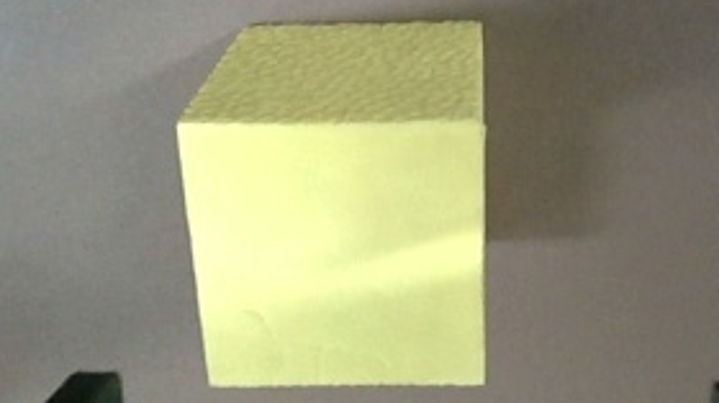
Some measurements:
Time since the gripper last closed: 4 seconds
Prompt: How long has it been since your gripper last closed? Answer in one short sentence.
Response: It has been 4 seconds since my gripper last closed.

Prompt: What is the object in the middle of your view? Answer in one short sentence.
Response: It is a yellow block with a rough, textured side.

Prompt: Hey, how wide's the yellow block @ [340, 214]? Answer in cm. Round it. Tell me briefly.
Response: 6 centimetres or so.

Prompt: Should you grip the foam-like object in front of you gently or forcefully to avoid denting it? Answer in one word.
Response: Gently

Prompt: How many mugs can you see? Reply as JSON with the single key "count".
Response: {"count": 0}

